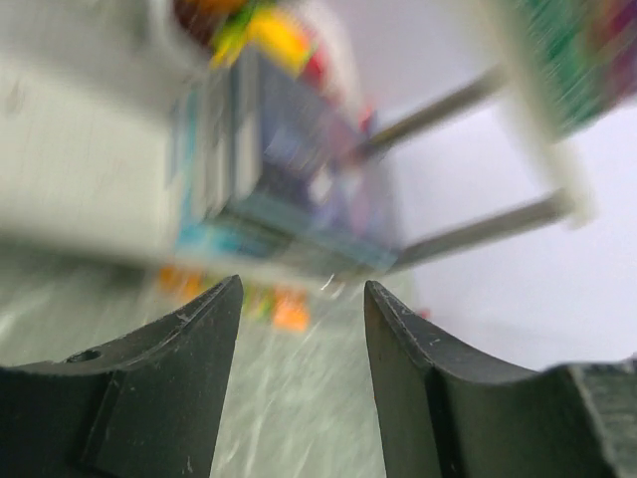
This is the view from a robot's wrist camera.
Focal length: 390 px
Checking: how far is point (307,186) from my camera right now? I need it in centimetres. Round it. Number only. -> 31
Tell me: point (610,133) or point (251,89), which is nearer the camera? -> point (251,89)
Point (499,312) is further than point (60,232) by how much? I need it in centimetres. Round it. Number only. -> 51
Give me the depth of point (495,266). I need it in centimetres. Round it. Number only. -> 80
